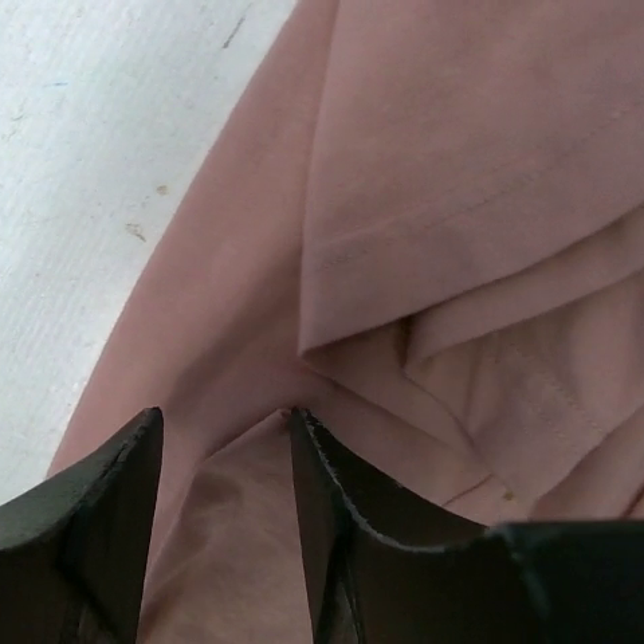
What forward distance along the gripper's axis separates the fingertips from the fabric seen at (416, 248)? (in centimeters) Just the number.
2

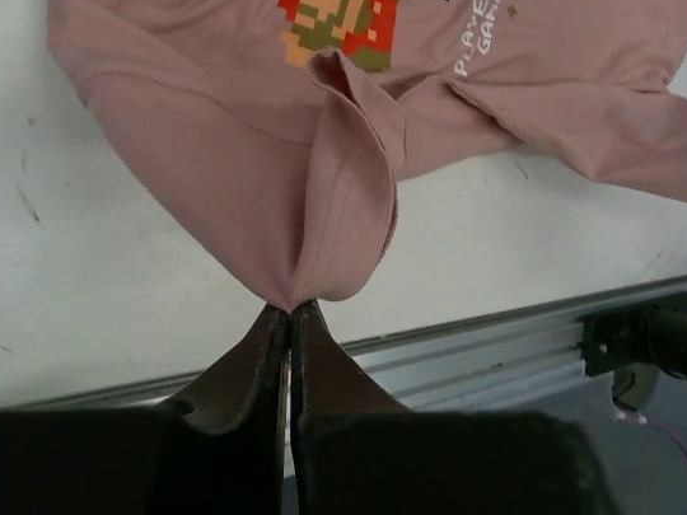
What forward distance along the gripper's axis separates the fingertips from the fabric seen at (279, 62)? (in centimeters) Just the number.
22

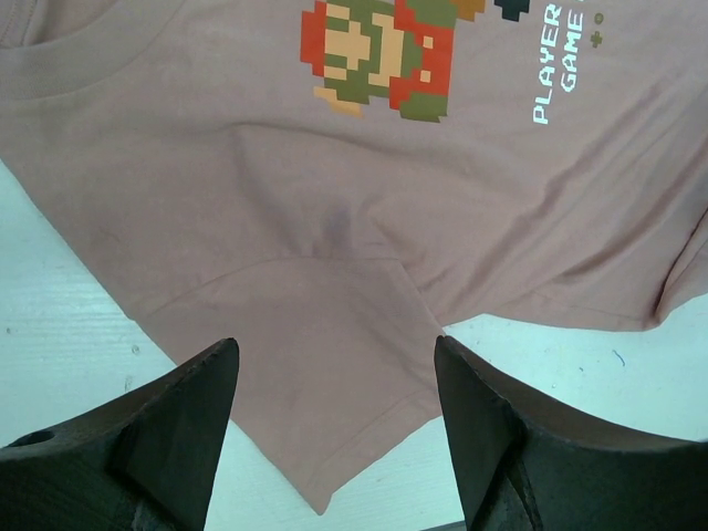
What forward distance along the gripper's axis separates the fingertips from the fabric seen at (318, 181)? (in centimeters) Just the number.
13

